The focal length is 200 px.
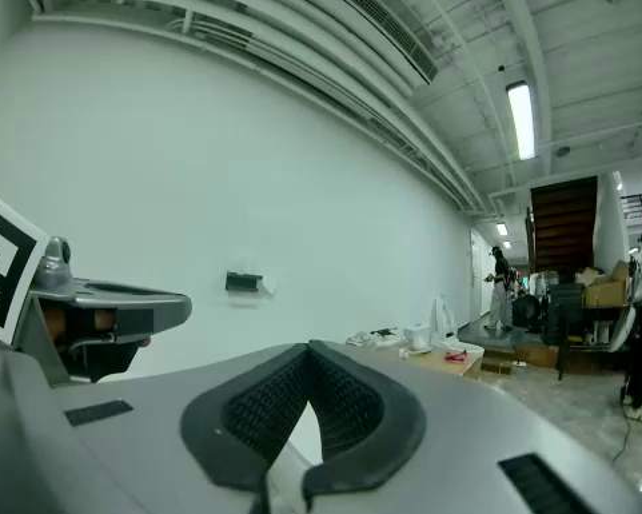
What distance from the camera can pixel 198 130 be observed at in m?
0.89

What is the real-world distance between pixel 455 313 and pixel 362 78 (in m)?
3.51

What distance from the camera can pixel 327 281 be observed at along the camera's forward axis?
54.91 inches

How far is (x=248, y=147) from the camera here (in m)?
1.08

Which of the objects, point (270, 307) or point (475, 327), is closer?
point (270, 307)

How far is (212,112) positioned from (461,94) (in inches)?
87.95

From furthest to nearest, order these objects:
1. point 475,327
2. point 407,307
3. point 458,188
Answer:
point 475,327 → point 458,188 → point 407,307

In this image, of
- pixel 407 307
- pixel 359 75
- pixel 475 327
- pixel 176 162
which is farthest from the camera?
pixel 475 327

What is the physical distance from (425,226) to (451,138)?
3.933 ft

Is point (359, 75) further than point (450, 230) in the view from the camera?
No

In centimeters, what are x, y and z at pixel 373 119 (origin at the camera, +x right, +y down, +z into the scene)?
(53.1, -135.1, 172.5)

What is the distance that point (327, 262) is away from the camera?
140.4 cm

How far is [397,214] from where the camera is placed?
201.4cm

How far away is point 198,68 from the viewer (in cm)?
85.2

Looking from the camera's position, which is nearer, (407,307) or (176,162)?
(176,162)

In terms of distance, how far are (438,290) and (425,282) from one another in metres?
0.46

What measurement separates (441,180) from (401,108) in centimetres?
163.5

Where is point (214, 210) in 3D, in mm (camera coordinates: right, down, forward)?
(-558, -240, 960)

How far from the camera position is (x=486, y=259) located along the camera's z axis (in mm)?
4192

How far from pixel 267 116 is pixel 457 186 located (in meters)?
2.78

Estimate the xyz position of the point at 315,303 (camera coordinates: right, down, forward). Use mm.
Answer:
(-34, 309, 1323)

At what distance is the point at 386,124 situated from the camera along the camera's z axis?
5.610 ft

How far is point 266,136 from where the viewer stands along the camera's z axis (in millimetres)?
1153
